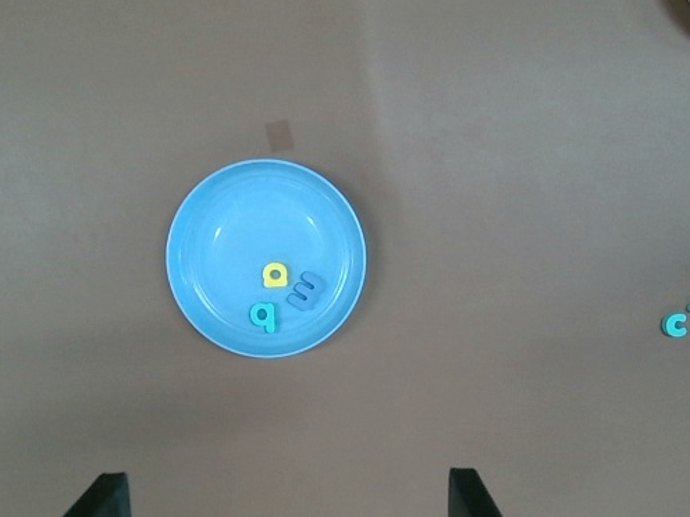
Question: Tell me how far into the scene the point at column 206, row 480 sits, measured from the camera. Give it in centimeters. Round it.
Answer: 57

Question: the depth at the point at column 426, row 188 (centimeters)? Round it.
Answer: 56

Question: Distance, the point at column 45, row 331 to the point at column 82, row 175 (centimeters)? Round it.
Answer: 17

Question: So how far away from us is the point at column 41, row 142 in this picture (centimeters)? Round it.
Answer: 54

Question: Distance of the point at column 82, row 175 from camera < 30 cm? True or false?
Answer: False.

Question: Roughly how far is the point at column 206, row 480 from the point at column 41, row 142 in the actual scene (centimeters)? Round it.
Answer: 39

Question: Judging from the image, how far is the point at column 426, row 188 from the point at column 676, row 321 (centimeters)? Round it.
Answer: 30

